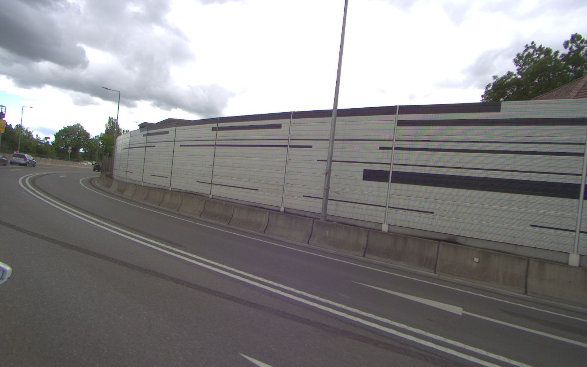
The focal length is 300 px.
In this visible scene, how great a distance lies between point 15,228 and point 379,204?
10048mm

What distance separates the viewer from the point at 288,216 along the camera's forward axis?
11218 mm

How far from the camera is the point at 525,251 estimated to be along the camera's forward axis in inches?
338

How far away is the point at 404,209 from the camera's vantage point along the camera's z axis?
1024 cm

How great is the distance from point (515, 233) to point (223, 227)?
973 cm

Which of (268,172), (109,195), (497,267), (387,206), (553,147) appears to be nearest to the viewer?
(497,267)

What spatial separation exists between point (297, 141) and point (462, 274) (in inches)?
302

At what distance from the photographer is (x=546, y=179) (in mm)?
8397

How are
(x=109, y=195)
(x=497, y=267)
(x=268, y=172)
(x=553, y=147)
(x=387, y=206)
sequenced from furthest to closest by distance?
(x=109, y=195), (x=268, y=172), (x=387, y=206), (x=553, y=147), (x=497, y=267)

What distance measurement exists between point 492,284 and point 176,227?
9.40 metres

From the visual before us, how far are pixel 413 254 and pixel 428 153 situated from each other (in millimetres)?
3319

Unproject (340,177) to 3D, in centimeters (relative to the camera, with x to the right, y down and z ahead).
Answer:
(174, -51, 1160)

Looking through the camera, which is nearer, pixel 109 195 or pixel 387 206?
pixel 387 206

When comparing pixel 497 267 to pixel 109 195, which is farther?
pixel 109 195

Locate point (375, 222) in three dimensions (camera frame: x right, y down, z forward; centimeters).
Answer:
(289, 106, 1076)

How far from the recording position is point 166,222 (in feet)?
36.3

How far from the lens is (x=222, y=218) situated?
1308 cm

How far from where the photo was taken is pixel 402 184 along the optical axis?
10.3 meters

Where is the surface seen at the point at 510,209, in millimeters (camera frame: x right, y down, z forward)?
(6261, 495, 8768)

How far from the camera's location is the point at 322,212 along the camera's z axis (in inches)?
430

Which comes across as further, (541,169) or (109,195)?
(109,195)

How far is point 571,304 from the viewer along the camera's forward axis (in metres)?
6.86

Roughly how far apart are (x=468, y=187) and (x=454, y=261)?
2.47 m
